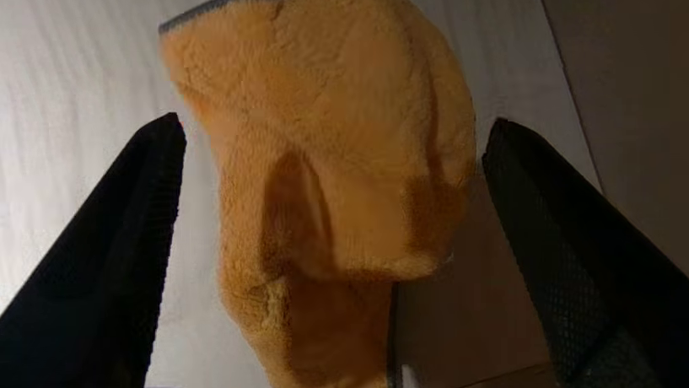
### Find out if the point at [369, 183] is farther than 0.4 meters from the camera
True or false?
False

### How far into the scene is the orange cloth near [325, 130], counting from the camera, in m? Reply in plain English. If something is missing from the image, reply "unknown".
About 0.185 meters.

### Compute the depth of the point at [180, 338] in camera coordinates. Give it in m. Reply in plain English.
0.274 meters.

